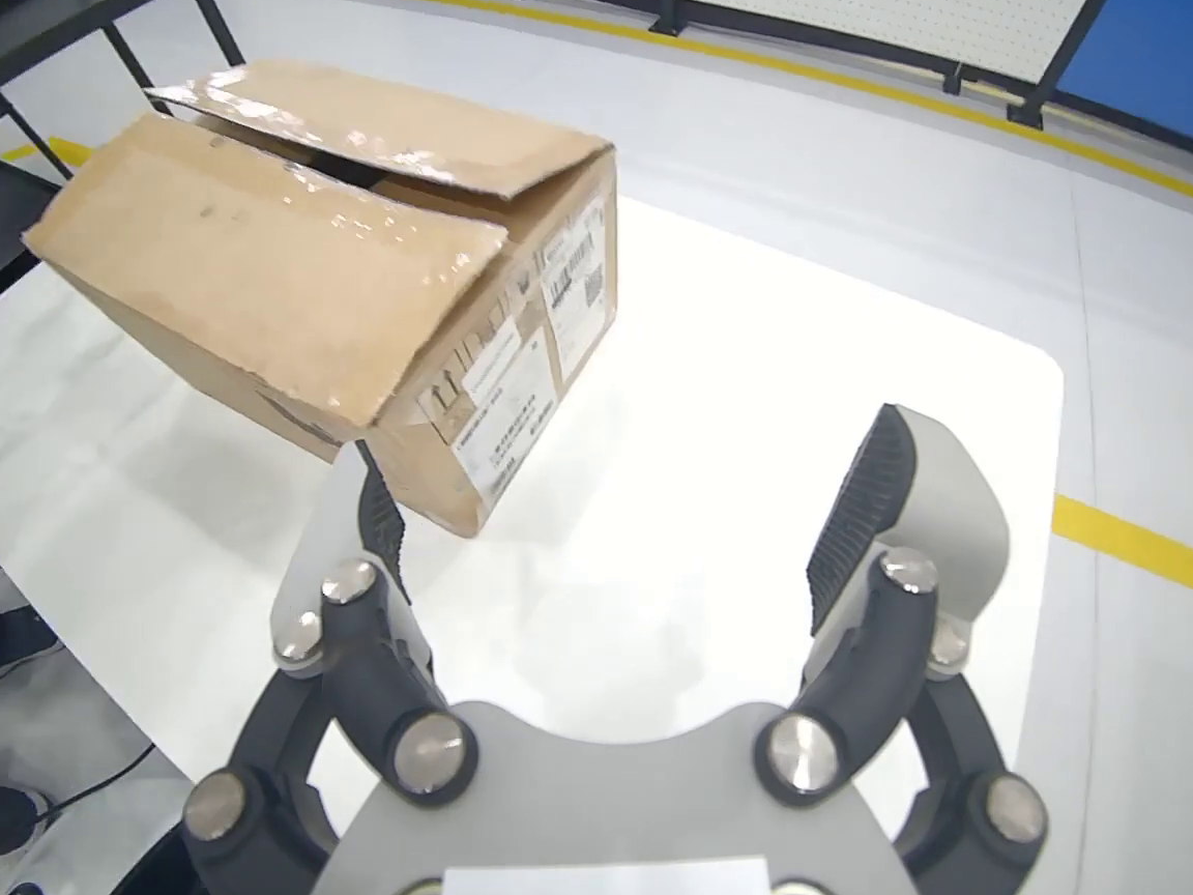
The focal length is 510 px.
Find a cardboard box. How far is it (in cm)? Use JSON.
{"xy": [348, 255], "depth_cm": 25.2}
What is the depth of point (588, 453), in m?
0.392
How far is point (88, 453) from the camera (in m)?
0.400
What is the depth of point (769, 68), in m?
1.912
